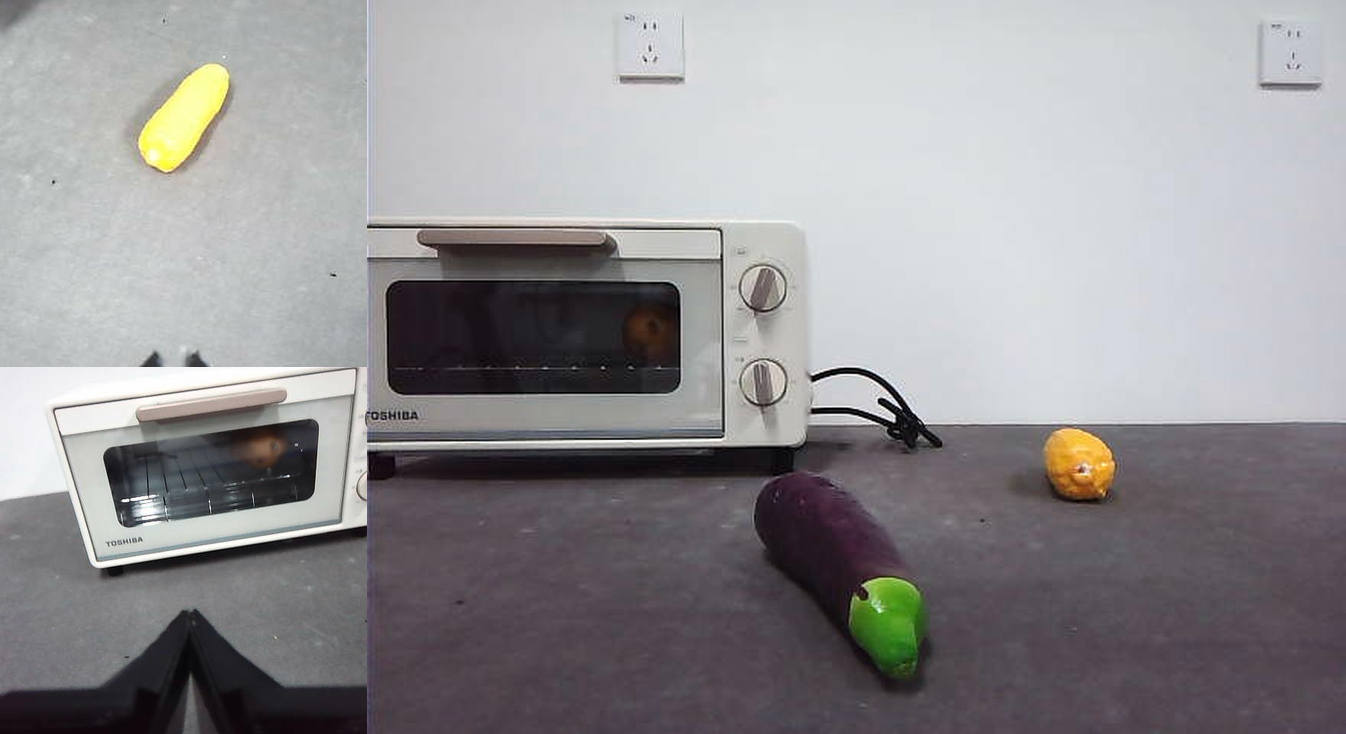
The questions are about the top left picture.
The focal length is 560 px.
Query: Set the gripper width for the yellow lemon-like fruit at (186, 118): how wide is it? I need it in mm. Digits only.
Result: 43
